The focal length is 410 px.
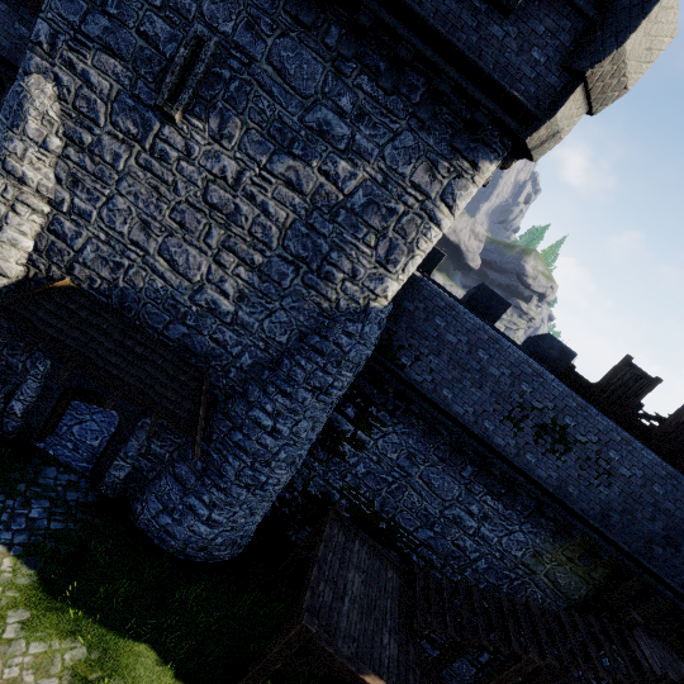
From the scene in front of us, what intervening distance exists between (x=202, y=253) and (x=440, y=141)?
237 inches

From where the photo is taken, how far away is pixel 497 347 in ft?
37.6

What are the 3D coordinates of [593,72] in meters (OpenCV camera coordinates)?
(4.63, -4.98, 7.77)

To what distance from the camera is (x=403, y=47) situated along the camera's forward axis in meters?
8.06

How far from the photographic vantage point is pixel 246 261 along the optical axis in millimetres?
9784

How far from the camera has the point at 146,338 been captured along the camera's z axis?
10.3 m

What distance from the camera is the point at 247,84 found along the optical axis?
8.56m

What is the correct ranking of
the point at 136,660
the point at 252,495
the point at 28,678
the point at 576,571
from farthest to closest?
the point at 576,571 → the point at 252,495 → the point at 136,660 → the point at 28,678

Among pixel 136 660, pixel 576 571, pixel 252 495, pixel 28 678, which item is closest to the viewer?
pixel 28 678

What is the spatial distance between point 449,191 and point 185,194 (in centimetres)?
606

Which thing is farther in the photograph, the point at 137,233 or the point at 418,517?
the point at 418,517

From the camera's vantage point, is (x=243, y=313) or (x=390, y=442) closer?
(x=243, y=313)

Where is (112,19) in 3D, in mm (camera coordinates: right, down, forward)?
(-4816, -6725, 8186)

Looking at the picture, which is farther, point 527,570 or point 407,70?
point 527,570

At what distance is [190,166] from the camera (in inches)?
358

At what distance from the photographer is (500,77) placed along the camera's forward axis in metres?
8.07

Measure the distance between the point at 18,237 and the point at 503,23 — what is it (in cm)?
1157

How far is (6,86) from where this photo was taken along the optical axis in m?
11.3

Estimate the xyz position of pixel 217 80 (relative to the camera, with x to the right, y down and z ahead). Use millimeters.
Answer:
(-2698, -5607, 8543)

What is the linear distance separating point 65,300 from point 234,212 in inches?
192

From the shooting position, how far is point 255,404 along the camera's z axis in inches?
419

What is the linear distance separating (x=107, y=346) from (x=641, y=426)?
590 inches

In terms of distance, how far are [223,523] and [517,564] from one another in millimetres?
9414
